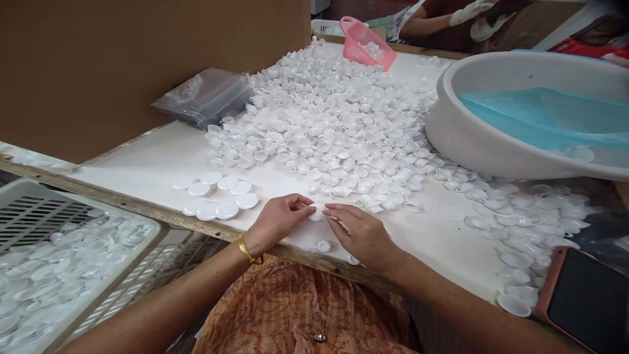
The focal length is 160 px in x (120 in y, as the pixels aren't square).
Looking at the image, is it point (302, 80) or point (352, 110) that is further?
point (302, 80)

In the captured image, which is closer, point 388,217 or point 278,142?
point 388,217

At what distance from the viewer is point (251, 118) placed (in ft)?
1.42

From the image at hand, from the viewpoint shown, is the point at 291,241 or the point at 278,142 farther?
the point at 278,142

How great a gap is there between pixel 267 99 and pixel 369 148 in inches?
14.58

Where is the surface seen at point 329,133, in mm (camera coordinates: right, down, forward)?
(42, -138, 389)

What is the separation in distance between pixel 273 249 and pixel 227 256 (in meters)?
0.08

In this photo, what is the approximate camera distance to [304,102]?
0.47 metres

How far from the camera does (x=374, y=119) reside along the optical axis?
1.332 ft

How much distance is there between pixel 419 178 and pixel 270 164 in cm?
33.3

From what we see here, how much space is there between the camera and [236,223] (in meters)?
0.29

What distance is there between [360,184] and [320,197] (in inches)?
3.66

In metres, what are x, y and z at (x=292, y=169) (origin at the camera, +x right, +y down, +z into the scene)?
(-0.047, -0.016, 0.351)

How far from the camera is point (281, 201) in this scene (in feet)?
0.79

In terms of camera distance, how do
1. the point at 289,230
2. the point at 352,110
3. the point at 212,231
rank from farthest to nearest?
the point at 352,110 → the point at 212,231 → the point at 289,230

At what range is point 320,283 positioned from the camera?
0.908ft

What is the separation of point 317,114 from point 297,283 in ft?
1.68

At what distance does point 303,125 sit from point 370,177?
0.23 metres

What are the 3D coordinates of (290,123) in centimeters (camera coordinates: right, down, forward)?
(-6.0, -17.6, 40.1)

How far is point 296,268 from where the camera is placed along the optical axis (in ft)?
1.01

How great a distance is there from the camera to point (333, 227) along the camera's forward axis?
0.25 m

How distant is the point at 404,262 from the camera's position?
7.94 inches

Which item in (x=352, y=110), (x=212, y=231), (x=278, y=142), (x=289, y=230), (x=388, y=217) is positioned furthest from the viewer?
(x=352, y=110)
